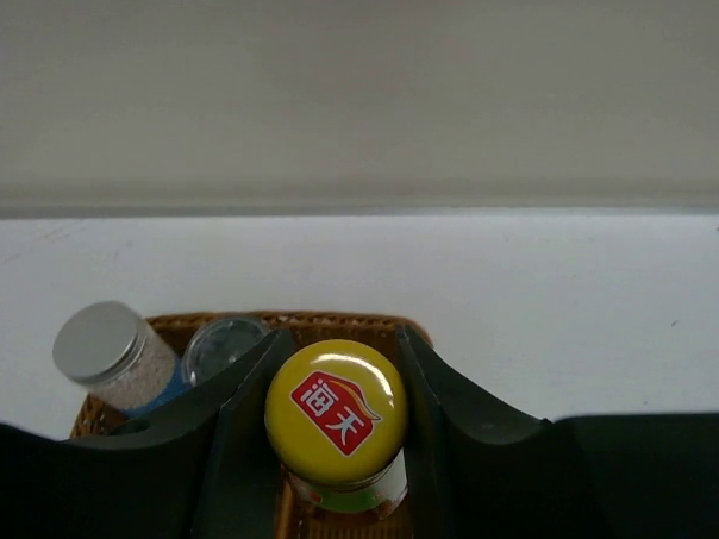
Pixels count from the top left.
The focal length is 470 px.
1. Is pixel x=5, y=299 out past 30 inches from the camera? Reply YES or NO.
NO
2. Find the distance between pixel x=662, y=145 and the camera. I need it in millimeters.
475 millimeters
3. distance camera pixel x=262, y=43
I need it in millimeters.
435 millimeters
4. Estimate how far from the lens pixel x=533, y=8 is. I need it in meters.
0.383 meters
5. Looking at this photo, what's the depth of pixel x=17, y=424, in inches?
17.8 inches
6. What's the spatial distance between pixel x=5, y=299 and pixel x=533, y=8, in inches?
25.5 inches
